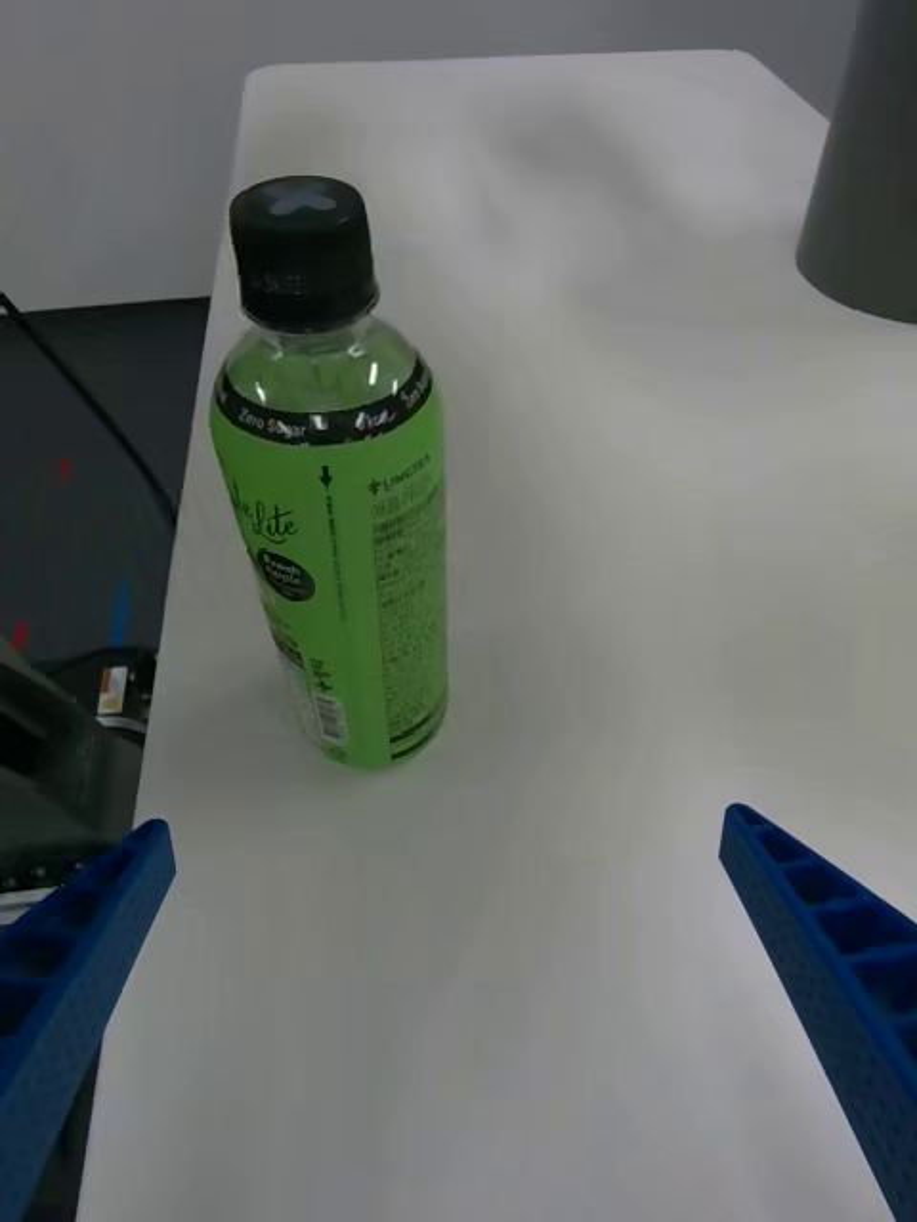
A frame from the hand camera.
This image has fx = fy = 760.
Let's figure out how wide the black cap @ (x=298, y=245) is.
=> 1.2 inches.
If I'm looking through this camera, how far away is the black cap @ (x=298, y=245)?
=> 6.1 inches.
